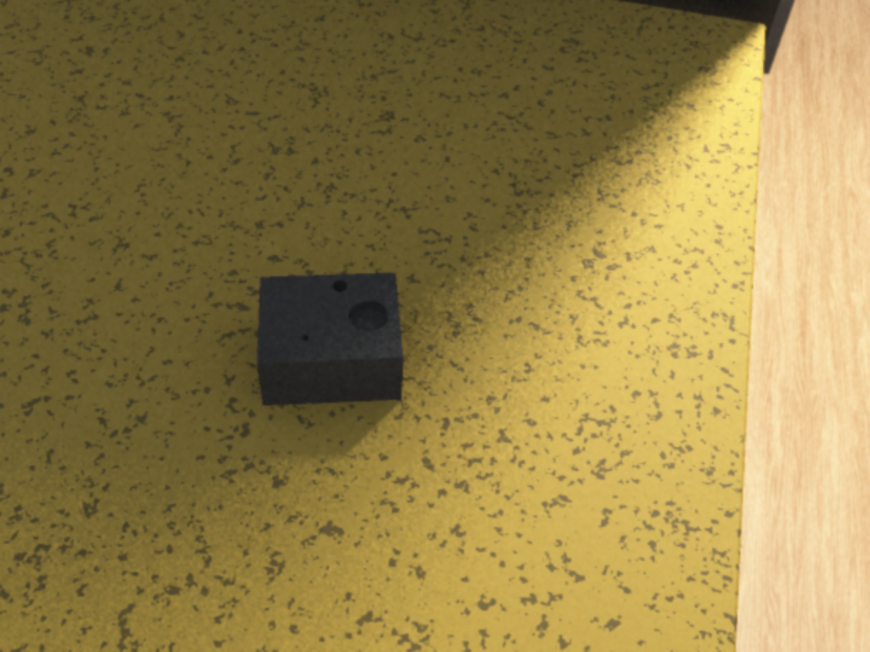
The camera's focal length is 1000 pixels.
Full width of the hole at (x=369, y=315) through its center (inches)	1
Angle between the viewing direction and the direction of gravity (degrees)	41
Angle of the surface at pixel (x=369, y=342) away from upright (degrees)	90
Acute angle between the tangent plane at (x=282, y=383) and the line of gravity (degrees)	0
